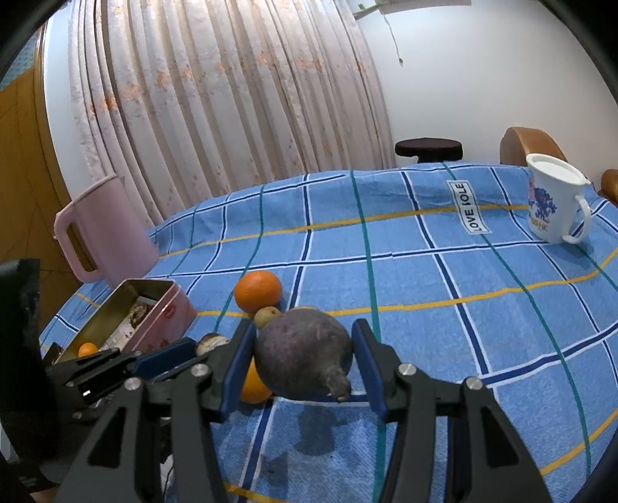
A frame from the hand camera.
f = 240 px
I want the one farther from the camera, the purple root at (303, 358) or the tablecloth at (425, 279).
the tablecloth
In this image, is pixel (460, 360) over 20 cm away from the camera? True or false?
false
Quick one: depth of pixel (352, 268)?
24.7 cm
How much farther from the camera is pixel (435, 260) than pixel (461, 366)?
9.6 cm
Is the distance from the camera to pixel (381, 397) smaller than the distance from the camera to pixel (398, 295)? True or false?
true
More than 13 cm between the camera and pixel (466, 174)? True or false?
true
